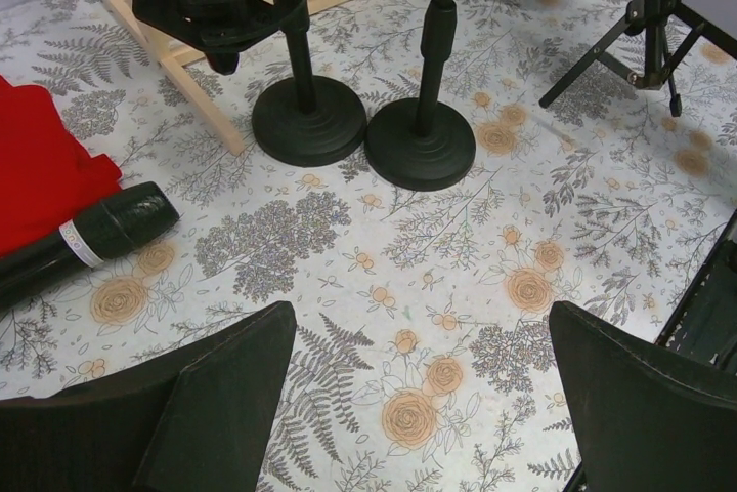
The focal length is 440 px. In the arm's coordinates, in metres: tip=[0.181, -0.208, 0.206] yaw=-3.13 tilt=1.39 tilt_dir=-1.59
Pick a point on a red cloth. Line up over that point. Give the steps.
Red cloth: pixel (53, 179)
Going straight down, the gripper lands at: (393, 408)
Gap right in the image ≈ -0.265 m
Gap up in the image ≈ 0.150 m
Image right, in the arm's axes = (cos(yaw), sin(yaw)) = (cos(-3.13), sin(-3.13)) = (-1.000, -0.012)
Image up, in the arm's axes = (-sin(yaw), cos(yaw)) = (0.012, -1.000)
Move = gap right × image right + gap up × image up = -0.265 × (-1.000, -0.012) + 0.150 × (0.012, -1.000) = (0.267, -0.147) m
Target = tip + move = (0.181, -0.208) + (0.267, -0.147) = (0.448, -0.355) m
Distance to move = √(0.267² + (-0.147)²) = 0.305 m
Lined up already (within 0.02 m)? 0.305 ≥ 0.02, so no
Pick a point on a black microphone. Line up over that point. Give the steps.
Black microphone: pixel (120, 224)
Going straight down, the gripper lands at: (393, 408)
Gap right in the image ≈ -0.208 m
Gap up in the image ≈ 0.115 m
Image right, in the arm's axes = (cos(yaw), sin(yaw)) = (cos(-3.13), sin(-3.13)) = (-1.000, -0.012)
Image up, in the arm's axes = (-sin(yaw), cos(yaw)) = (0.012, -1.000)
Move = gap right × image right + gap up × image up = -0.208 × (-1.000, -0.012) + 0.115 × (0.012, -1.000) = (0.209, -0.113) m
Target = tip + move = (0.181, -0.208) + (0.209, -0.113) = (0.390, -0.321) m
Distance to move = √(0.209² + (-0.113)²) = 0.238 m
Lined up already (within 0.02 m)? 0.238 ≥ 0.02, so no
